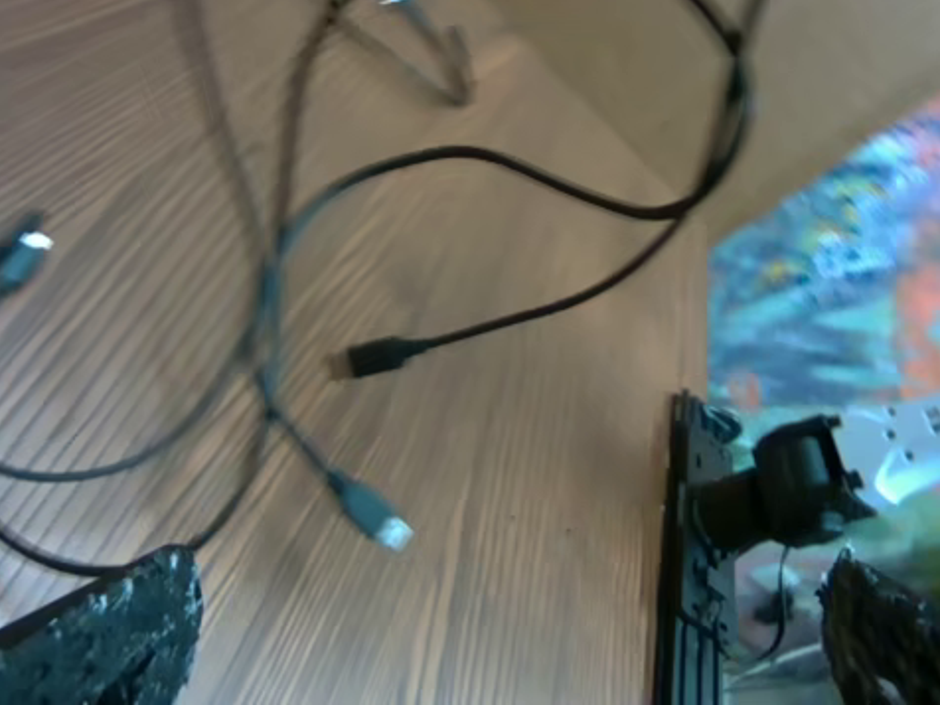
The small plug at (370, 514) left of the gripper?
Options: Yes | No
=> Yes
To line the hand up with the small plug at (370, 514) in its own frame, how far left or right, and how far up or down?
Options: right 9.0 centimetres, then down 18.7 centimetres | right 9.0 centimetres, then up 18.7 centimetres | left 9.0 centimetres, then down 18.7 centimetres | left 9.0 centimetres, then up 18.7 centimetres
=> left 9.0 centimetres, then down 18.7 centimetres
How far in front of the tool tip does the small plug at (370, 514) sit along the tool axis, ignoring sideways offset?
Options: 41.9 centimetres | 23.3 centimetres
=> 23.3 centimetres
